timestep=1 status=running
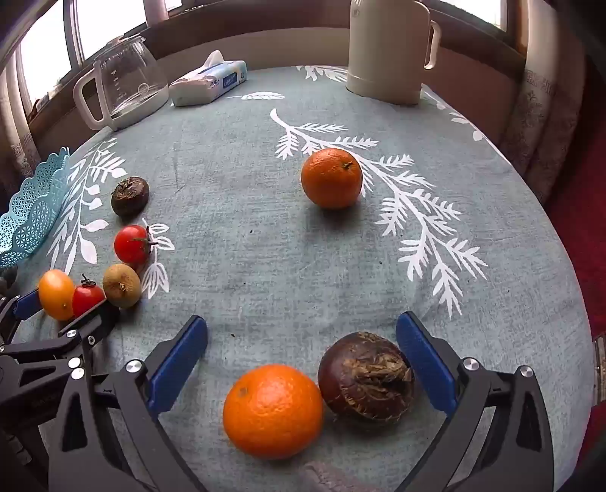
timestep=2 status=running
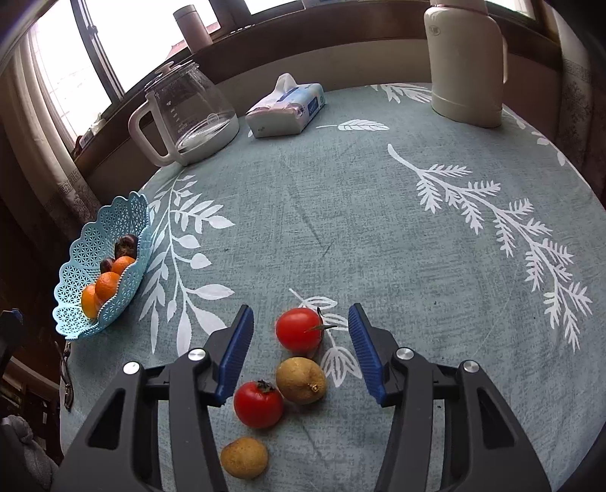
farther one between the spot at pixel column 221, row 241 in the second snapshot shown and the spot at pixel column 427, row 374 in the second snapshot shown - the spot at pixel column 221, row 241 in the second snapshot shown
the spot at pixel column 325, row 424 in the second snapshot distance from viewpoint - 104 mm
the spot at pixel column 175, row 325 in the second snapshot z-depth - 175 mm
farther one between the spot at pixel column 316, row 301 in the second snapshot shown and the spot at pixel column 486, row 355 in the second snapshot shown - the spot at pixel column 316, row 301 in the second snapshot shown
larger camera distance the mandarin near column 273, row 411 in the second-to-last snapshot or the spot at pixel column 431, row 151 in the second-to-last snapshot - the spot at pixel column 431, row 151 in the second-to-last snapshot
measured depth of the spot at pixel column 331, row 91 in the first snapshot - 286 mm
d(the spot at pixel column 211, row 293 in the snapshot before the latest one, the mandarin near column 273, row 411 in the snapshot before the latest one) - 79 mm
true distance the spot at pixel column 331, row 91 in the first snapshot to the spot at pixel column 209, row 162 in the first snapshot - 223 mm
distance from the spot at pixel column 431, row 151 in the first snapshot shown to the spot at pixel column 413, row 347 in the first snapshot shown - 195 mm
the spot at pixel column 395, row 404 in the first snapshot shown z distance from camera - 67 mm
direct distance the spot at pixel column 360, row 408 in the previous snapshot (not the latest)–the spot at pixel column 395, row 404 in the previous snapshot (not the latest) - 15 mm
